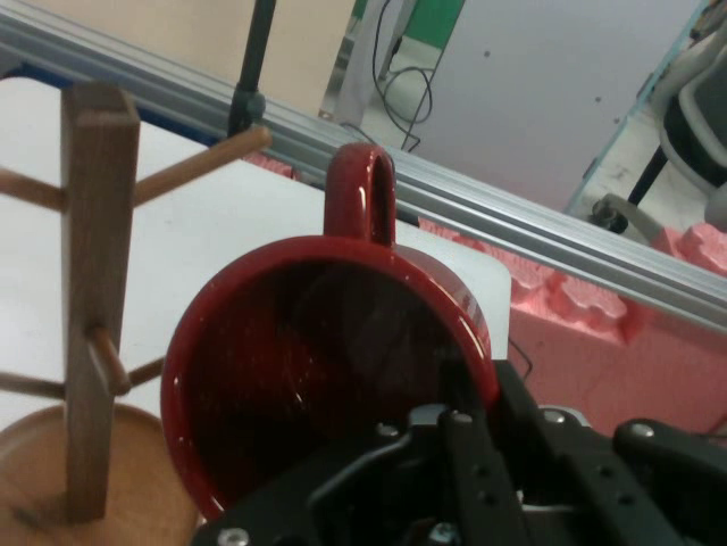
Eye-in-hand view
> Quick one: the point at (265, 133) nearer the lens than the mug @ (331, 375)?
No.
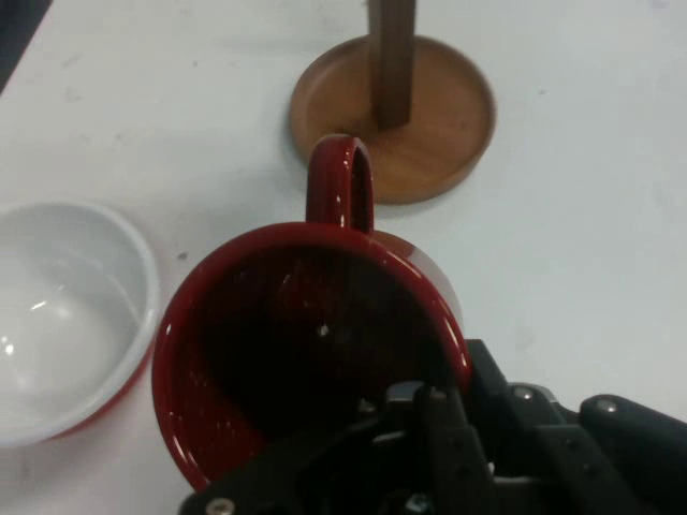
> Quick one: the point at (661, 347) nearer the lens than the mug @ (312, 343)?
No.
